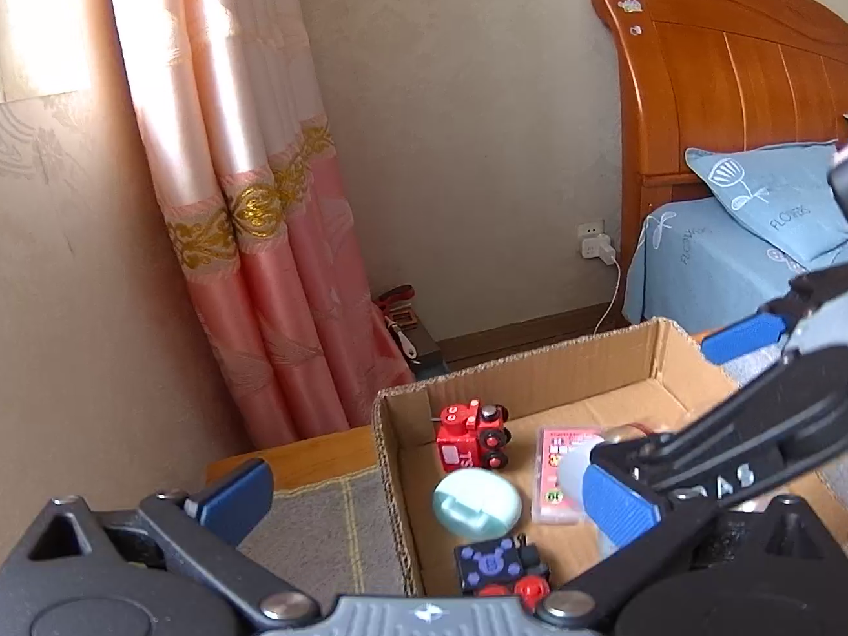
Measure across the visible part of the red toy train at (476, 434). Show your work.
True size ≈ 5.2 cm
Edges: (435, 437), (510, 432)
Size in pixels = sqrt((510 - 435)^2 + (437 - 432)^2) = 75 px
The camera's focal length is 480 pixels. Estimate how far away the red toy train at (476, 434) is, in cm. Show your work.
Distance from the camera = focal length * true size / size in pixels = 480 * 5.2 / 75 = 33.3 cm
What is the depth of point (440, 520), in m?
0.30
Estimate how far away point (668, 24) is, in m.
0.88
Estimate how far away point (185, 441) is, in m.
0.42
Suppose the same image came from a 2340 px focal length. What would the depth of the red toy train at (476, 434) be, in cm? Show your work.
Distance from the camera = focal length * true size / size in pixels = 2340 * 5.2 / 75 = 162.2 cm
